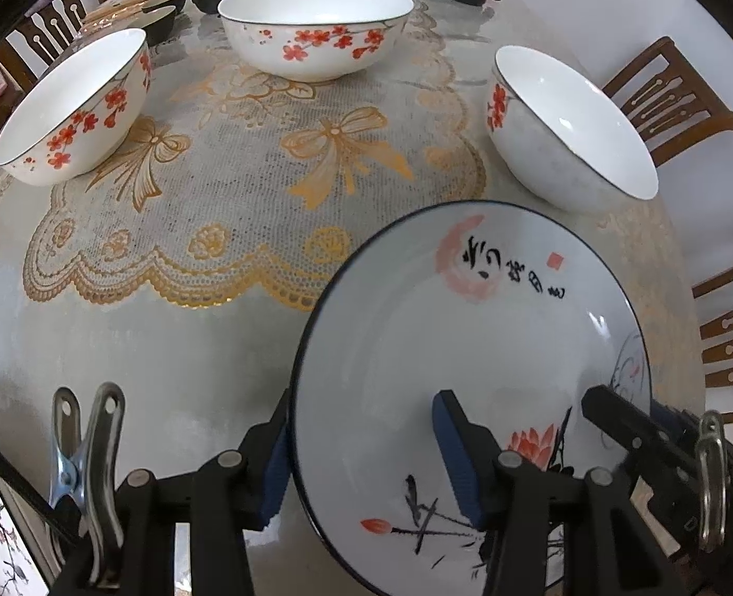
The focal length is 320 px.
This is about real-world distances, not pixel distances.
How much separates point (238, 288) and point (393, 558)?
0.127 m

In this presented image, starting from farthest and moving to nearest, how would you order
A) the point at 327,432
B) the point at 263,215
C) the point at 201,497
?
the point at 263,215, the point at 327,432, the point at 201,497

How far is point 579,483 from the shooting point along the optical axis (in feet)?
0.199

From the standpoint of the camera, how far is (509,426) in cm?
12.8

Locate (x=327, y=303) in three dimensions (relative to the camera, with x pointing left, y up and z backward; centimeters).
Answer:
(1.3, -0.2, -10.9)

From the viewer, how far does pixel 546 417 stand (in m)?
0.131

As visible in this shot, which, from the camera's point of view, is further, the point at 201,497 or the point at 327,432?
the point at 327,432

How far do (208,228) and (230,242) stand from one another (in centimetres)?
1.5

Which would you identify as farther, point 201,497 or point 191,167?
point 191,167

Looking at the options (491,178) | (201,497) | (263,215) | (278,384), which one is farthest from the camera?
(491,178)

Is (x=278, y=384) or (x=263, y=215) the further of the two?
(x=263, y=215)

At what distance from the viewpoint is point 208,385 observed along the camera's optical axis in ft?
0.399

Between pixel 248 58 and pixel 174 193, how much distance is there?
3.80 inches

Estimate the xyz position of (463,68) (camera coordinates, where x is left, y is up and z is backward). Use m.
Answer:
(-0.085, 0.206, -0.222)

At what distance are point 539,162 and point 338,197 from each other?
4.14 inches

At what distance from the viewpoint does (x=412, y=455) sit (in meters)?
0.116

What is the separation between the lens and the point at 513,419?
0.130m

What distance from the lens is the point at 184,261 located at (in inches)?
5.37

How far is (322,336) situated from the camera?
0.353 ft

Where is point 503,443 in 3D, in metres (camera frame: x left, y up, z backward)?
(-0.062, -0.065, -0.125)

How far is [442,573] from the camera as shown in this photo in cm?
8.3

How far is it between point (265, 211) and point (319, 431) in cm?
10.7

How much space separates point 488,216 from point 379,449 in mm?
112
